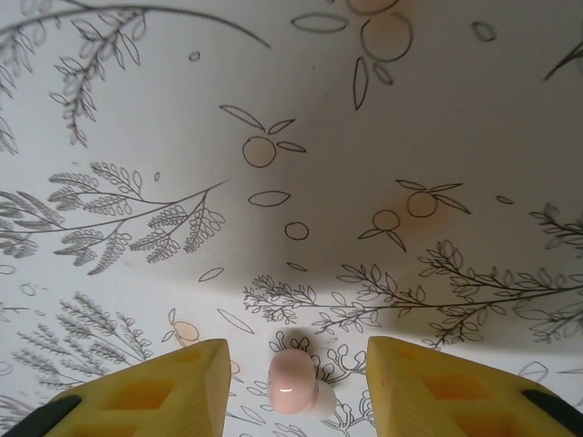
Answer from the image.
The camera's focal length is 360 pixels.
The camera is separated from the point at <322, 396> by 115 mm.
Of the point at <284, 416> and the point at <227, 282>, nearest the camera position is the point at <227, 282>.
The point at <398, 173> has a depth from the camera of 80 mm.
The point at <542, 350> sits 90 mm from the camera.
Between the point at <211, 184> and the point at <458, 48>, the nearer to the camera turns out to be the point at <458, 48>.
